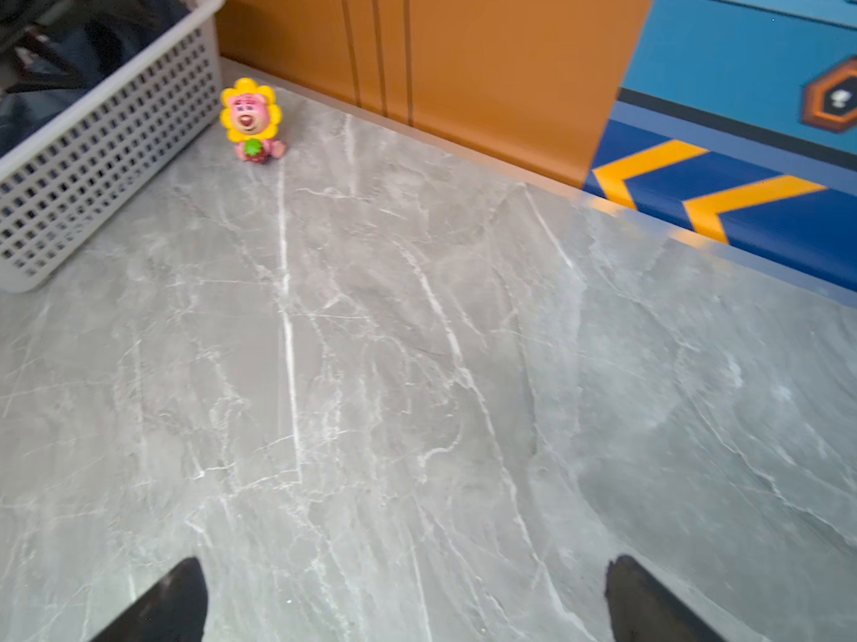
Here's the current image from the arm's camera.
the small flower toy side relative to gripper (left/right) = left
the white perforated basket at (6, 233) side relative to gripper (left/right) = left
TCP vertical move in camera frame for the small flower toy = up
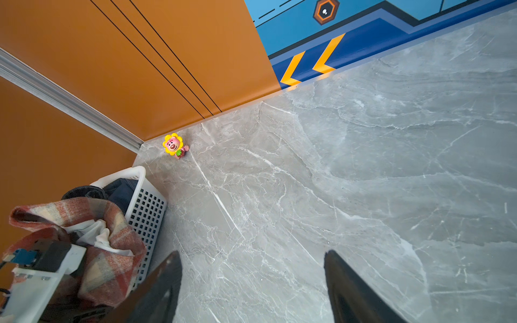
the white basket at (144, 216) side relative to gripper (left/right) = left
